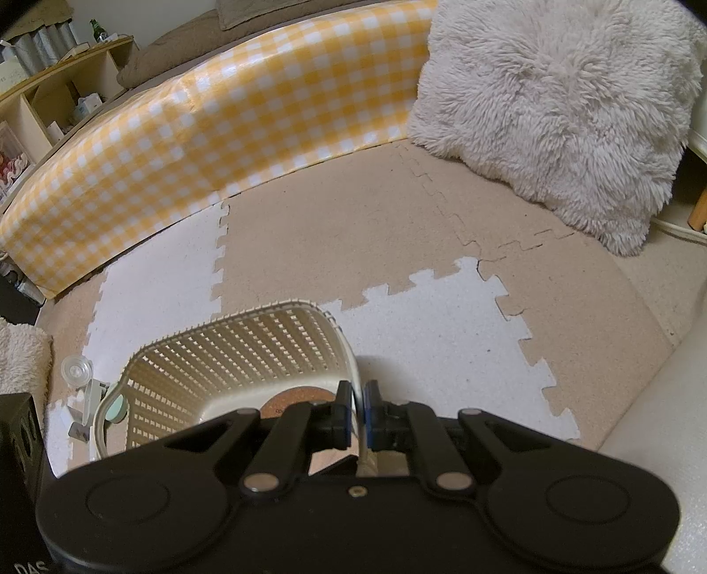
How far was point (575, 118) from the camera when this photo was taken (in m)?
0.223

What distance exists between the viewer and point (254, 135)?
0.418 m

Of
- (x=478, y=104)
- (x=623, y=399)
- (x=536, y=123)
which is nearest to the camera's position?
(x=623, y=399)

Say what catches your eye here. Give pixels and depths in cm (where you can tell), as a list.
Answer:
- black box (18,433)
- basket (248,353): 24.3 cm
- yellow checked cover (221,132): 39.1 cm
- shaggy grey cushion (557,115): 23.4 cm

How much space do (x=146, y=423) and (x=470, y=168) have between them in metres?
0.469

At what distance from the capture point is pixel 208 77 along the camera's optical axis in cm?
32.5

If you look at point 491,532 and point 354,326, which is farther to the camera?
point 354,326

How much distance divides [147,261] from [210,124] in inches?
9.83

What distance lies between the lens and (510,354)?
253mm

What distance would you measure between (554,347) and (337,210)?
0.978ft

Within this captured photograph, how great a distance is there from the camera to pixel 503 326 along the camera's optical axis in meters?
0.269

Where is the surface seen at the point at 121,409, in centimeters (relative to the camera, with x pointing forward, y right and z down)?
(29.8, -28.2, 12.1)

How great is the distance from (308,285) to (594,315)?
0.290m

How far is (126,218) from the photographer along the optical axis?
1.491 ft

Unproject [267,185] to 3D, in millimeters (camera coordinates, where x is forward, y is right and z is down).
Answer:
(486, -148, -194)

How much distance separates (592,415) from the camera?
0.204 m

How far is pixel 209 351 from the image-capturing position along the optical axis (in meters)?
0.237
